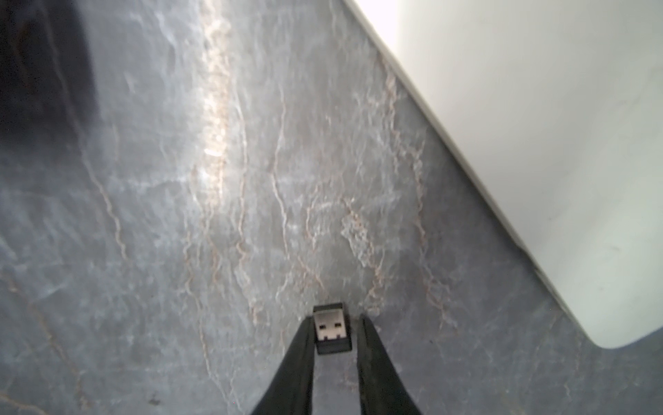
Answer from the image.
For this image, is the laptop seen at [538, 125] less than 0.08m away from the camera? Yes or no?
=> Yes.
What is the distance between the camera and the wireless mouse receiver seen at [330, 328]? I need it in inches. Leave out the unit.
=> 3.5
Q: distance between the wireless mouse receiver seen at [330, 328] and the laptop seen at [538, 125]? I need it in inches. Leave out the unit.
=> 3.5
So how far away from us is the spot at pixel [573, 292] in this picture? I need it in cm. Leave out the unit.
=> 7.6
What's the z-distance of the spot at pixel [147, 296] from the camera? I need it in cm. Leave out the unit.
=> 8.9
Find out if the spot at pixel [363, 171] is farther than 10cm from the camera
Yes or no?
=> No.
